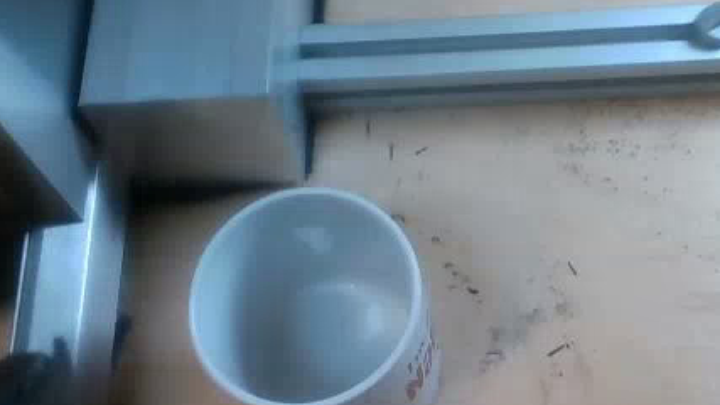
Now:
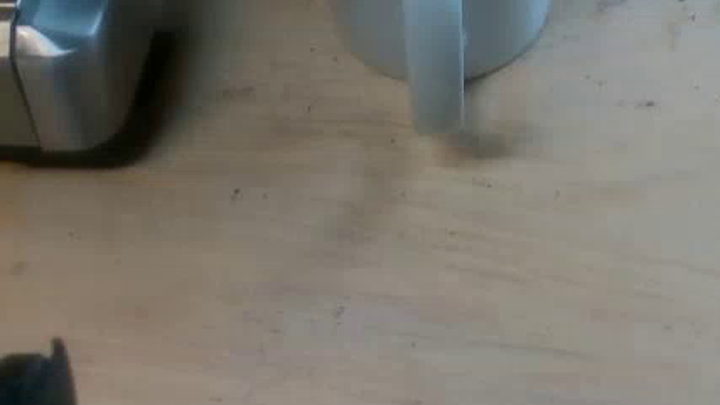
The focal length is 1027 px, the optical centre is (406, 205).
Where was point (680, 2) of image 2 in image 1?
[549, 358]
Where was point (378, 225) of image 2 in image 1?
out of view
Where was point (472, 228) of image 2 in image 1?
out of view
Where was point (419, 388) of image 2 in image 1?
out of view
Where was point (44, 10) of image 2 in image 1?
out of view
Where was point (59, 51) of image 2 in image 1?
out of view
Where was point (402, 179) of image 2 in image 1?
out of view
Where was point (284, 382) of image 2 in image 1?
out of view
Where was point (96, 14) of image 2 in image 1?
out of view
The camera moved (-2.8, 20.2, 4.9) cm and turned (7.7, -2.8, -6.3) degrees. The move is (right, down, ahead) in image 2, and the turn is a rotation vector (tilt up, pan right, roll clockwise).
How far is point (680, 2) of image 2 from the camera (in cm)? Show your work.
Same point in image 1: (549, 358)
Lens distortion: small
Corrected for the turn = (549, 358) rotated by (-7.7, 2.8, 6.3) degrees = (580, 523)
Disparity in y = 523 - 2 = 521 px
Pixels from centre = 523 - 205 = 318 px
Depth = (focal length * move down - pixels from centre * move ahead) / disparity = (1027 * 20.2 - 318 * 4.9) / 521 = (20745.4 - 1558.2) / 521 = 19187.2 / 521 = 36.8 cm
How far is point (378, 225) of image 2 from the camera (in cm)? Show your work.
Same point in image 1: out of view, so can't triangulate
Estimated depth ~ 33.2 cm
